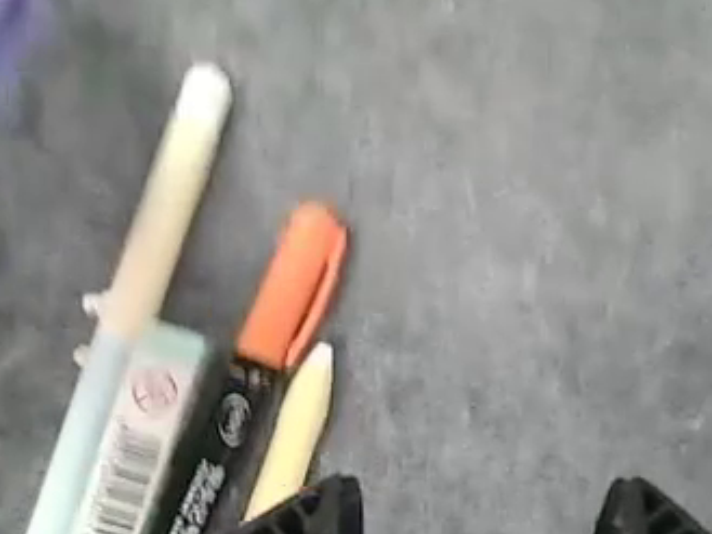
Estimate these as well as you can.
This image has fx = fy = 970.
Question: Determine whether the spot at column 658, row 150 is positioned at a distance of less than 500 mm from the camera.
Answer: Yes

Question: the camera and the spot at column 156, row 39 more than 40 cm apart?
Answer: No

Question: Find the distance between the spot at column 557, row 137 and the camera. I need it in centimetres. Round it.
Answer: Approximately 26 cm

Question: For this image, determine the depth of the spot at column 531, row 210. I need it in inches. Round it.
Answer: Approximately 10 in

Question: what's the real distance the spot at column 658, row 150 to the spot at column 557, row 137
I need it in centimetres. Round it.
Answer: Approximately 3 cm

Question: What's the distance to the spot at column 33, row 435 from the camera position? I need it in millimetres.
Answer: Approximately 247 mm

